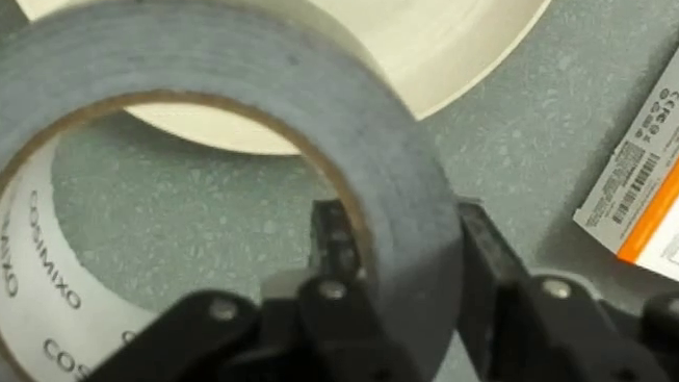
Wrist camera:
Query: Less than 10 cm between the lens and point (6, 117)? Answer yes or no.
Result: no
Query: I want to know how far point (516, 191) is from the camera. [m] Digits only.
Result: 0.411
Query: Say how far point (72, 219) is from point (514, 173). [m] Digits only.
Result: 0.225
